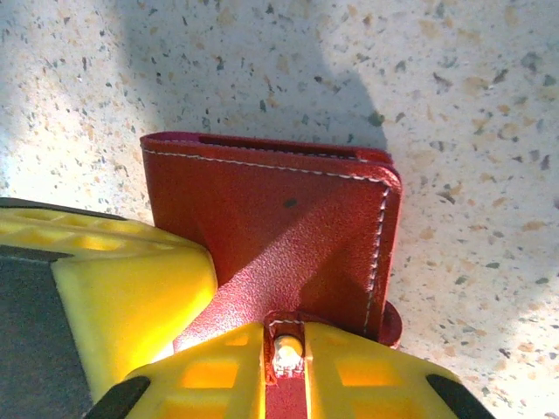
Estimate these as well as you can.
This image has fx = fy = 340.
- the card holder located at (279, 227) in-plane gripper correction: left 0.002 m, up 0.032 m
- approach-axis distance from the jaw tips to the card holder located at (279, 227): 0.006 m
